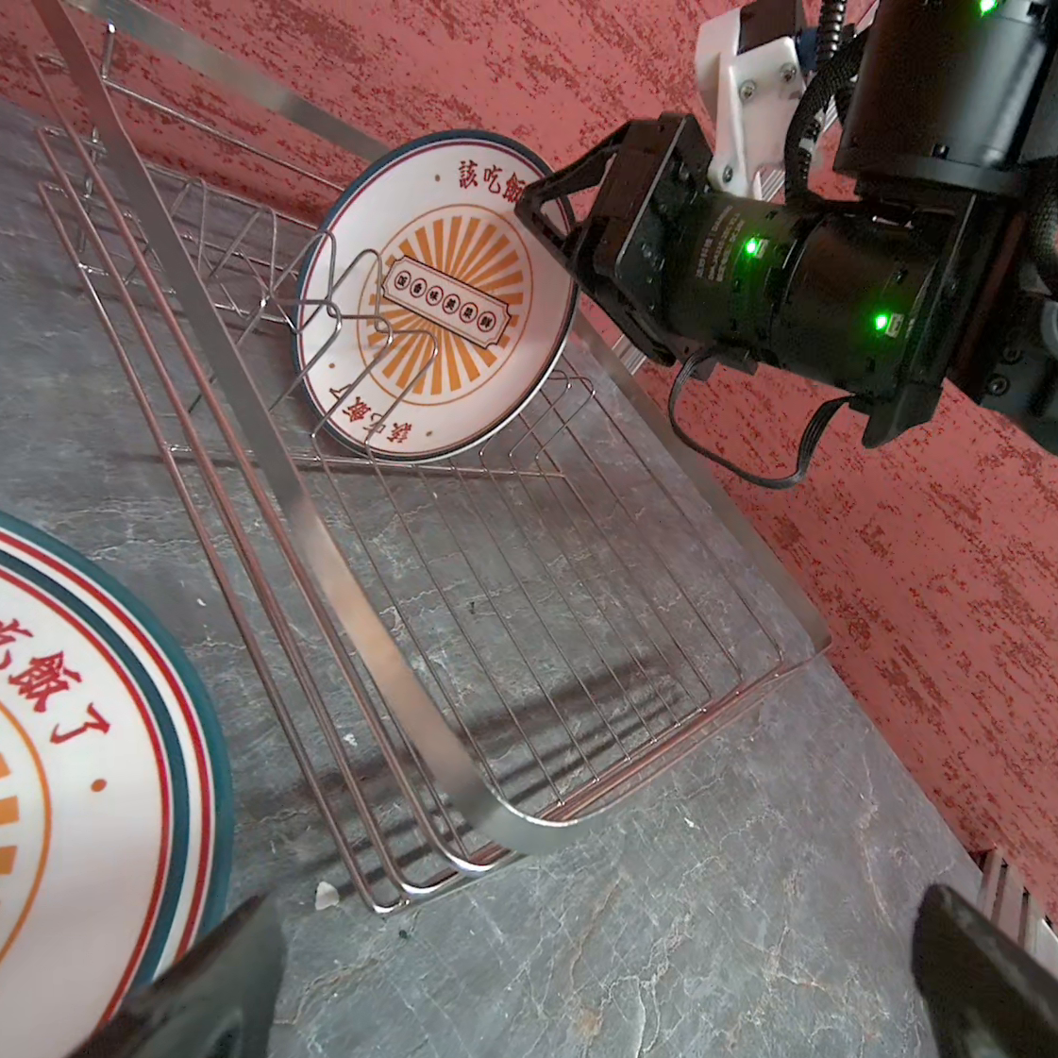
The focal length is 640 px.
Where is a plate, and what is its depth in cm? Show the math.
Location: (458, 277)
Edge pixels: (395, 150), (465, 447)
Size in pixels = √((465 − 395)² + (447 − 150)²) = 305 px
Real size ≈ 17.0 cm
Depth = focal length × real size / size in pixels = 640 × 17.0 / 305 = 35.7 cm
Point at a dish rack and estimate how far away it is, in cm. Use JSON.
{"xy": [527, 607], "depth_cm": 40.1}
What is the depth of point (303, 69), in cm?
46.6
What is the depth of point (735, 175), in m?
0.291
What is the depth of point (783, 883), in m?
0.403
